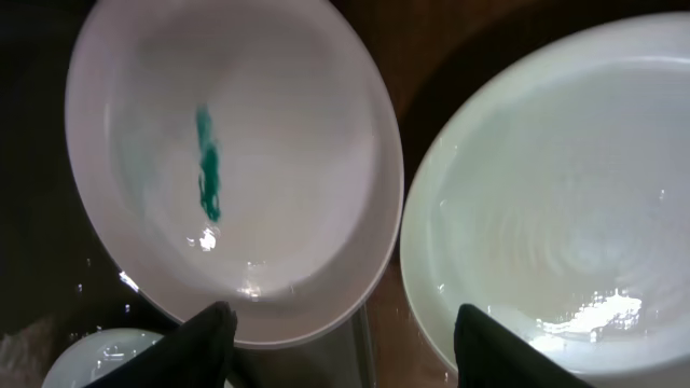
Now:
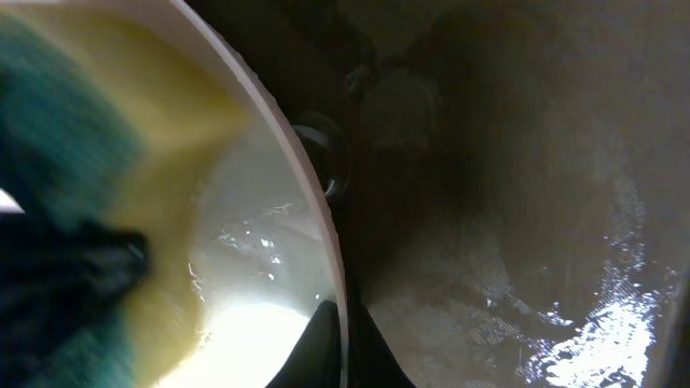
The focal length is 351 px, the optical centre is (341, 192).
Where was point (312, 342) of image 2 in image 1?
on the gripper
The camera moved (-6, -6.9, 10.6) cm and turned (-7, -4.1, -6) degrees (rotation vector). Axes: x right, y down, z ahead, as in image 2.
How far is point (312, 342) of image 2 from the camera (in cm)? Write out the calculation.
Same point in image 1: it moves with the camera, so can't triangulate
Estimated depth ≈ 7.0 cm
